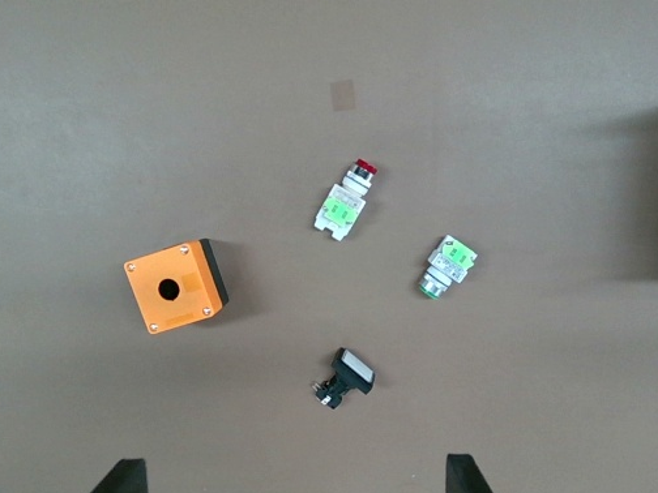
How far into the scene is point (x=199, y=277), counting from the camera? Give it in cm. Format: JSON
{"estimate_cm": 49.2}
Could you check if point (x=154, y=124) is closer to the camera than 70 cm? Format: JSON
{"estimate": true}
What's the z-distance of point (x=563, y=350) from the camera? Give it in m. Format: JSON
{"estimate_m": 0.547}
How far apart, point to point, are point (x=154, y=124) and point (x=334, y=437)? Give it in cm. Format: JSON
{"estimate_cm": 39.9}
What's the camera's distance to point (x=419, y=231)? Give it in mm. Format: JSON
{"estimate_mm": 540}
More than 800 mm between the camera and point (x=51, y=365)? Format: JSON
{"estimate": false}
